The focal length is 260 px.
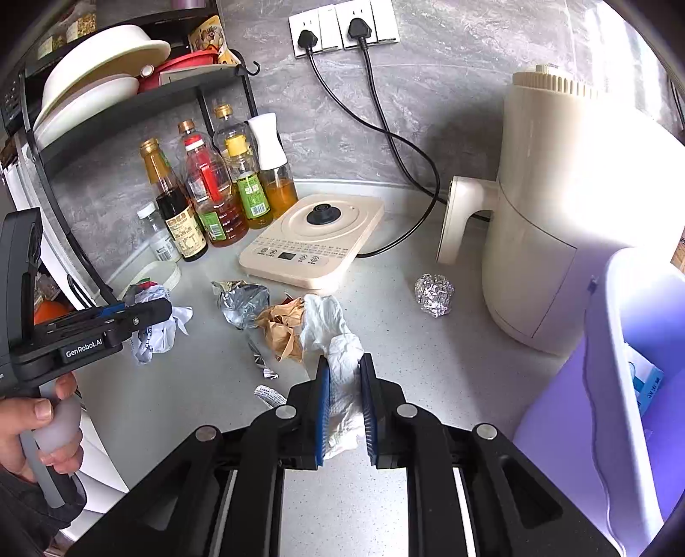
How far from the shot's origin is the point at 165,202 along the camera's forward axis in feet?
1.190

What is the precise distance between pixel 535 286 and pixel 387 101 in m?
0.331

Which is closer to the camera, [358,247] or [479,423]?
[479,423]

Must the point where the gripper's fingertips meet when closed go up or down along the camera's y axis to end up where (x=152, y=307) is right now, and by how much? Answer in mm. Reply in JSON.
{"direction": "up", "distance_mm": 26}

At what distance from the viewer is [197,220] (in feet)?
1.428

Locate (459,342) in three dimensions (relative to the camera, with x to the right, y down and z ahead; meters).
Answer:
(0.121, 0.051, 0.252)

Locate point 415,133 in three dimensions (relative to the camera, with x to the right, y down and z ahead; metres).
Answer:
(0.112, -0.245, 0.340)

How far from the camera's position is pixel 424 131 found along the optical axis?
1.085 ft

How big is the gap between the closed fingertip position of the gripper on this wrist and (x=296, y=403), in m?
0.052

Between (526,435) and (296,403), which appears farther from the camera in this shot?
(526,435)

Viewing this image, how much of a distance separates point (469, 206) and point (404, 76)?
0.233 m

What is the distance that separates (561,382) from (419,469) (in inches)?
5.43

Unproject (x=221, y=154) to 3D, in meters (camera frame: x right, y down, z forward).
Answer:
(-0.216, -0.250, 0.388)

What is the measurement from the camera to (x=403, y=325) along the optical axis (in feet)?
0.918

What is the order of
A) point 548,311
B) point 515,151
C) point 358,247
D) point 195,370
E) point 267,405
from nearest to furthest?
1. point 515,151
2. point 548,311
3. point 267,405
4. point 195,370
5. point 358,247

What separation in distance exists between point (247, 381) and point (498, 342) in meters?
0.270

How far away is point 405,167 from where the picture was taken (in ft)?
1.249

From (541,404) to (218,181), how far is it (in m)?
0.510

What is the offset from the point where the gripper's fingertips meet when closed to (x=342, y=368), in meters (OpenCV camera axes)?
(-0.001, -0.005, -0.021)

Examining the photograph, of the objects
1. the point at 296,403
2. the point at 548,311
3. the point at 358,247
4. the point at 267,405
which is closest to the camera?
the point at 296,403

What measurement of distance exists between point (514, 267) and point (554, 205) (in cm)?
7.6

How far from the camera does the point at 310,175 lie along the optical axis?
484mm

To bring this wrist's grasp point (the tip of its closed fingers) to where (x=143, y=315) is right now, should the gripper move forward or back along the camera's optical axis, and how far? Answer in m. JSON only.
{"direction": "forward", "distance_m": 0.019}

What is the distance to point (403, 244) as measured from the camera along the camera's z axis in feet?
1.240

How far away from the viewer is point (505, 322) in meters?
0.230

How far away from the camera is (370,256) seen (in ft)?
1.172

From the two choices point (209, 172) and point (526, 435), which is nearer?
point (526, 435)
